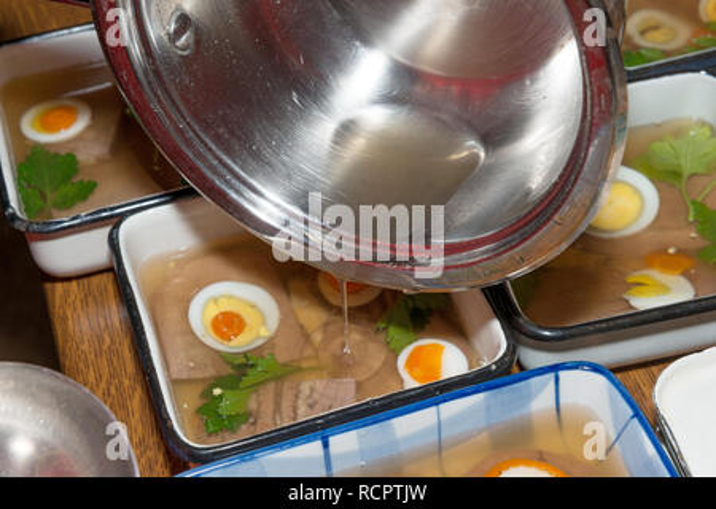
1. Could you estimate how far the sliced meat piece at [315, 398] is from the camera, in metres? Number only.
0.701
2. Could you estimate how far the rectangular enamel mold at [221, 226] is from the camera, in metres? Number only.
0.746
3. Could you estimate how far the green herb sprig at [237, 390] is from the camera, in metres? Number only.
0.703
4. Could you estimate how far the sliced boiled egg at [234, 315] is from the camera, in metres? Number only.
0.734
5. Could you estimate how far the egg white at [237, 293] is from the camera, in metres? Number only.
0.744
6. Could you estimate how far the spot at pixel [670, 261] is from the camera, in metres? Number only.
0.748
